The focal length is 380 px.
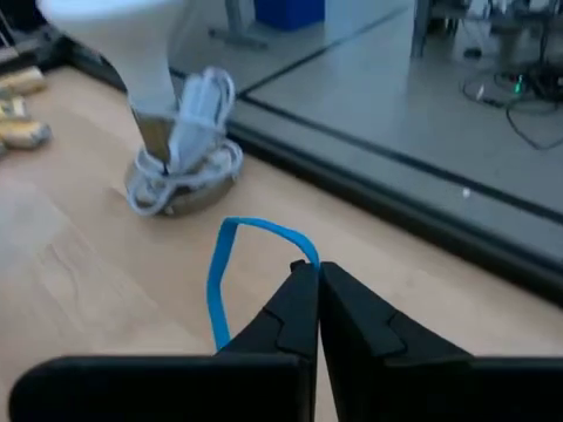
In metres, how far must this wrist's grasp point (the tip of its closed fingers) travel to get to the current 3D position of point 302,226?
0.18

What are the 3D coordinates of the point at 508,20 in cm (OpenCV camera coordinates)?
(115.8, -97.3, 191.8)

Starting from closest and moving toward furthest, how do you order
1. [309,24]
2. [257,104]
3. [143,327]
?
[143,327] → [257,104] → [309,24]

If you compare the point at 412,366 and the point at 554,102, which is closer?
the point at 412,366

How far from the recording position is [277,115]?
1974 mm

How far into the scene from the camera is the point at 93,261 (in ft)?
0.93

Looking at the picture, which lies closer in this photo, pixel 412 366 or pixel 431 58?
pixel 412 366

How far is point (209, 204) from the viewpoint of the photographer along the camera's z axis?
1.043ft

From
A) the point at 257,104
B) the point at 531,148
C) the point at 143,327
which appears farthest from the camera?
the point at 257,104

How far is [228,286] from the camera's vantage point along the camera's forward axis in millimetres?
258

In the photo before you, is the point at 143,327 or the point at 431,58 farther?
the point at 431,58

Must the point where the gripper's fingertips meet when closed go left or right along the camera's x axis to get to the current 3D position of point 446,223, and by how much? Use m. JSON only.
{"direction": "right", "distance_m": 0.104}

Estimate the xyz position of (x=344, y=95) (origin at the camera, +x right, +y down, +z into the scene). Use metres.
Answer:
(0.343, -0.631, 2.066)

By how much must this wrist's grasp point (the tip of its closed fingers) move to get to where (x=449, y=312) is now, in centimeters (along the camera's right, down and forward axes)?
(9.3, 4.3, 12.1)

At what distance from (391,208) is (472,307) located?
0.284 feet

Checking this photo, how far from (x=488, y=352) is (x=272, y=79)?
7.488 ft

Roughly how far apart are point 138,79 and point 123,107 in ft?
0.75

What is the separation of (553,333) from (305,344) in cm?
22.2

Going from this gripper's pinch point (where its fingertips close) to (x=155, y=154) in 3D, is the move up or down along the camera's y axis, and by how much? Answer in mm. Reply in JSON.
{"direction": "up", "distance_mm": 64}

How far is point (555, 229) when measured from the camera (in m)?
1.26

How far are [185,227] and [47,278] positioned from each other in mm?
107

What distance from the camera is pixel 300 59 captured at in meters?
2.49

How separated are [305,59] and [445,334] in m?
2.51

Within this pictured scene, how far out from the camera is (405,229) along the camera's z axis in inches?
11.00

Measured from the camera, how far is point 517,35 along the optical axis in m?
2.01

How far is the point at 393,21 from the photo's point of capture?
2.83m

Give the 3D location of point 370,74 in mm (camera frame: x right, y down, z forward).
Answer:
(521, -805, 2224)
